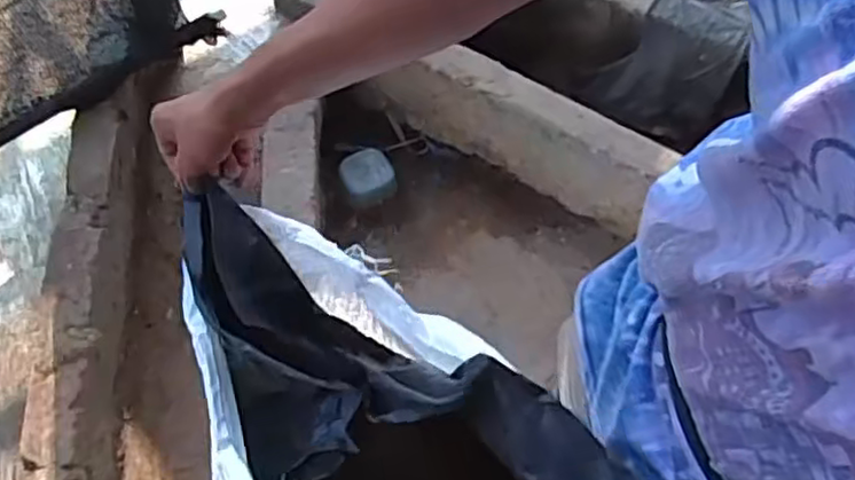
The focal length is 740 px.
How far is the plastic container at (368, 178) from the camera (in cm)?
158.7
